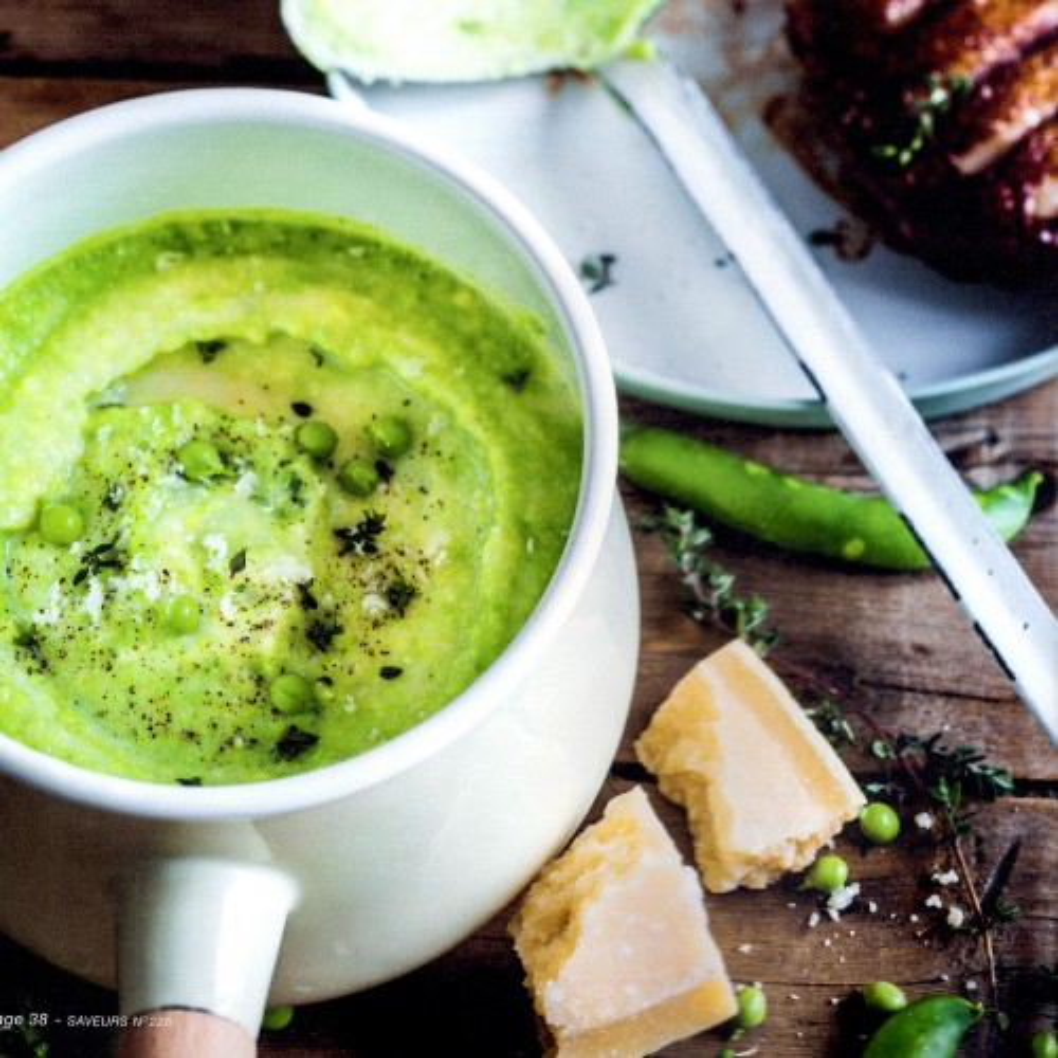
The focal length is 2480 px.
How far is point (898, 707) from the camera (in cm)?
57.6
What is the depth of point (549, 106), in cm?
61.5
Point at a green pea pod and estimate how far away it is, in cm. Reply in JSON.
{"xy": [794, 500], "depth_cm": 57.7}
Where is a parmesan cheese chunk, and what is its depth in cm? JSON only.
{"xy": [748, 771], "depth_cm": 55.3}
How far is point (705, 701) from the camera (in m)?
0.56
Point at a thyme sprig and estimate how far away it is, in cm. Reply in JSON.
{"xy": [826, 712], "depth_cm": 56.8}
